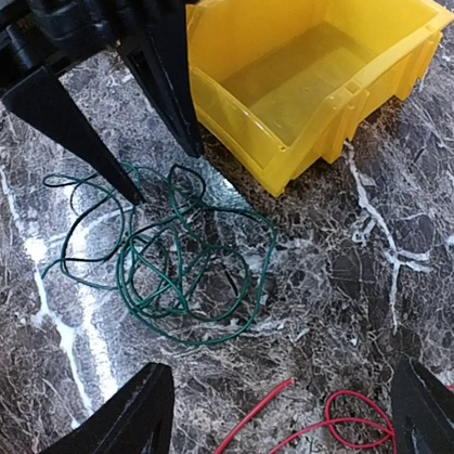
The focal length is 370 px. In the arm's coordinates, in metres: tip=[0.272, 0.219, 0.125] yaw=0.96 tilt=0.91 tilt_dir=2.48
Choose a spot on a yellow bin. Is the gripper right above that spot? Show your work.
Yellow bin: at (305, 36)
Where the gripper would land: (270, 374)
Gap right in the image ~ 0.027 m
Gap up in the image ~ 0.269 m
Image right, in the arm's axes = (cos(yaw), sin(yaw)) = (cos(0.96), sin(0.96)) = (0.574, 0.819)
Image up, in the arm's axes = (-sin(yaw), cos(yaw)) = (-0.819, 0.574)
Move = gap right * image right + gap up * image up = 0.027 * (0.574, 0.819) + 0.269 * (-0.819, 0.574) = (-0.205, 0.177) m
Goal = tip + move = (0.272, 0.219) + (-0.205, 0.177) = (0.067, 0.396) m
Length of the move = sqrt((-0.205)**2 + 0.177**2) = 0.271 m
Lined up (within 0.02 m)? 0.271 >= 0.02, so no
